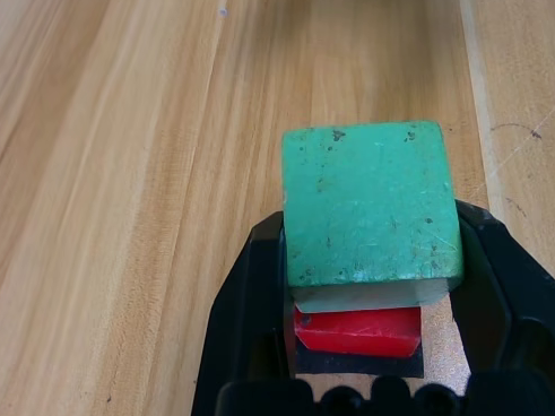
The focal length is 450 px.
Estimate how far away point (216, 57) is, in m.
0.254
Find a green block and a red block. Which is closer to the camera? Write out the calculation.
Green block: pixel (372, 226), depth: about 10.0 cm
Red block: pixel (388, 331), depth: about 13.6 cm
Comparison: 10.0 < 13.6
Closer to the camera: green block
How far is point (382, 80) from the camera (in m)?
0.233
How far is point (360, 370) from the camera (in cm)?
16.9
